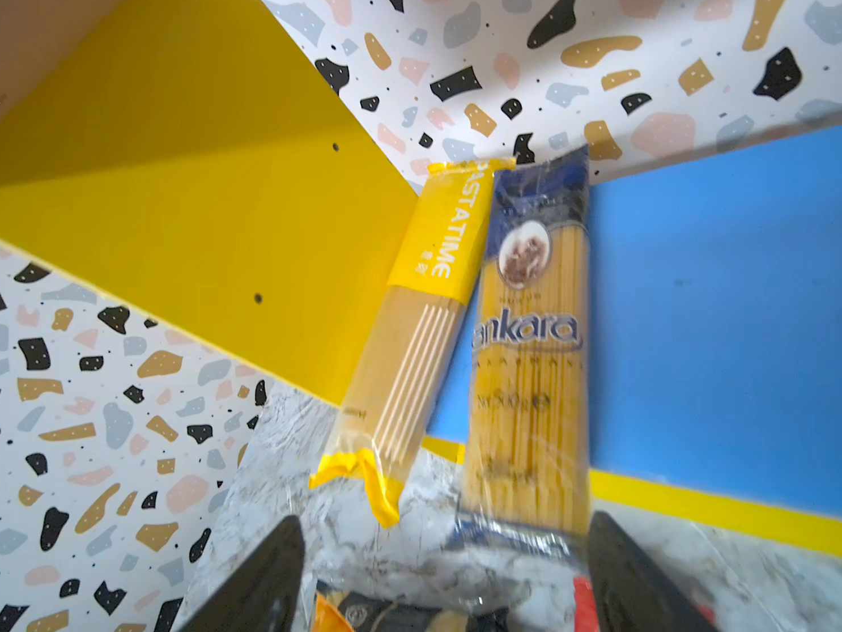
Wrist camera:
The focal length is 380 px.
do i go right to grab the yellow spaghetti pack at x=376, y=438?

no

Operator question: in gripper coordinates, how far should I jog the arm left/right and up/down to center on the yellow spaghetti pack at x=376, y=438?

left by 43 millimetres; down by 92 millimetres

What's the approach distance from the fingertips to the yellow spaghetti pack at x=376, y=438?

129 millimetres

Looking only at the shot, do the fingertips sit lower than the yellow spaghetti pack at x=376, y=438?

yes

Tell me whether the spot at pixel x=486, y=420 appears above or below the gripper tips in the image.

above

